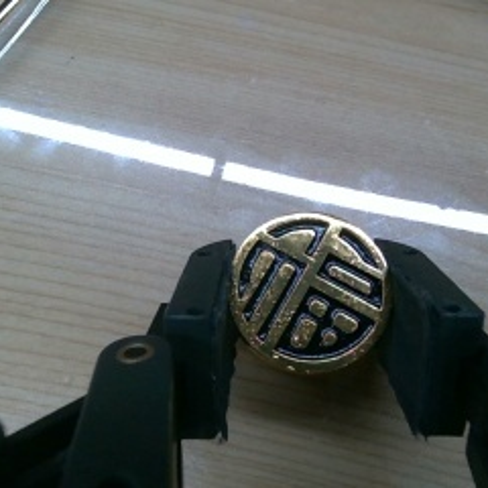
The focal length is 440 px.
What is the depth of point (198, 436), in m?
0.073
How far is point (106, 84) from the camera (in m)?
0.136
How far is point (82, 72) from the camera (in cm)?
13.8
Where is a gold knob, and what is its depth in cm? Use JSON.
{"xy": [310, 293], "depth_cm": 8.5}
